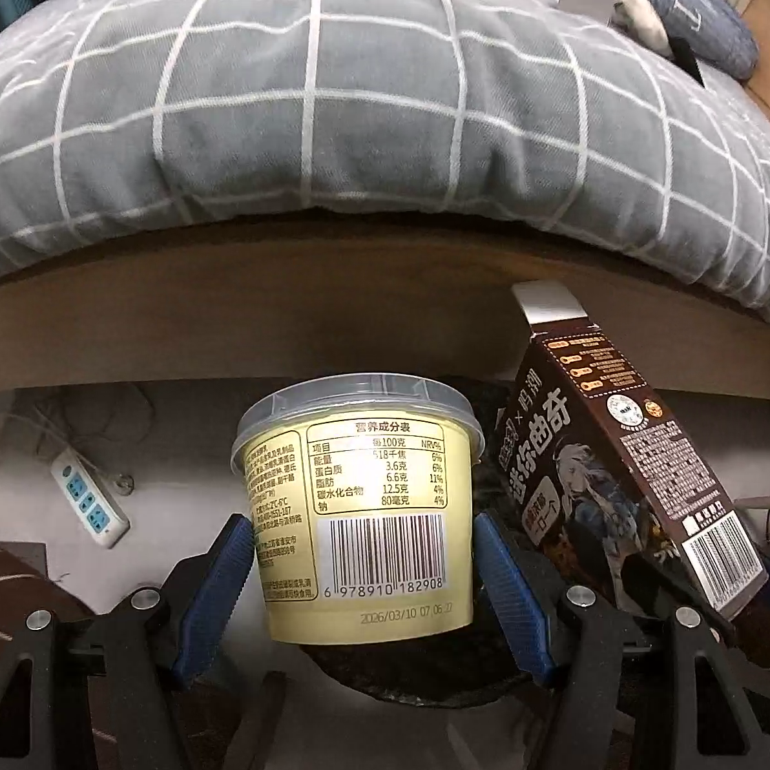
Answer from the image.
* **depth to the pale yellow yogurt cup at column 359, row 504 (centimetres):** 10
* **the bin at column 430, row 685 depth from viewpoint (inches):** 11
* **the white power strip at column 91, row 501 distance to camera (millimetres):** 491
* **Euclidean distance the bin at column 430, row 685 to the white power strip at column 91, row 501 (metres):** 0.52
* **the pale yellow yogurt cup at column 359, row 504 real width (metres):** 0.06
